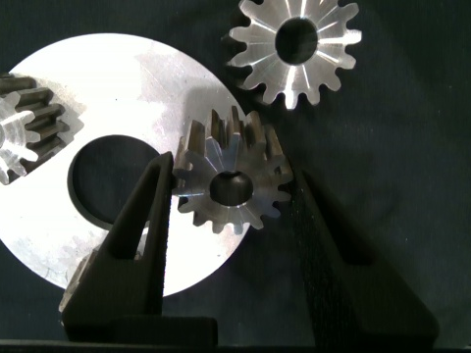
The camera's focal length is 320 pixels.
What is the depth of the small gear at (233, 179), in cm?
12.0
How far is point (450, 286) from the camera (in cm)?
19.7
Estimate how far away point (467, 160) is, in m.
0.17
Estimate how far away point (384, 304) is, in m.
0.07
